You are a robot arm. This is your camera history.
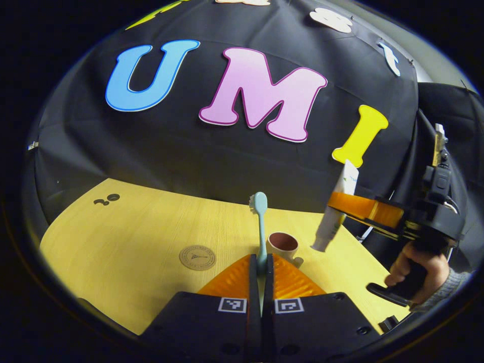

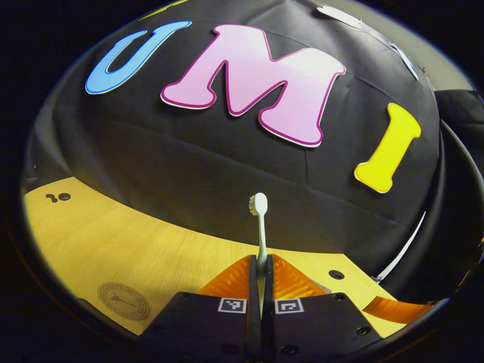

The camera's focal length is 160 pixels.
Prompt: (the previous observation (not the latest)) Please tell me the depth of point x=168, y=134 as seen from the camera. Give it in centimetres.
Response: Around 47 cm.

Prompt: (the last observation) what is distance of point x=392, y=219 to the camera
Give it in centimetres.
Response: The camera is 38 cm from point x=392, y=219.

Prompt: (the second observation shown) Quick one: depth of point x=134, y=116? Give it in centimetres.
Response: 28 cm, roughly.

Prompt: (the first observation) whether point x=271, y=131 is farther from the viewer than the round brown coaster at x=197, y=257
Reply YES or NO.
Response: YES.

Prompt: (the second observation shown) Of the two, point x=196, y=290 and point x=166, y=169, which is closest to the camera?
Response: Point x=196, y=290.

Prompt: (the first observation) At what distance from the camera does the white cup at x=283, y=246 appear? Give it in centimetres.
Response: 36 cm or so.

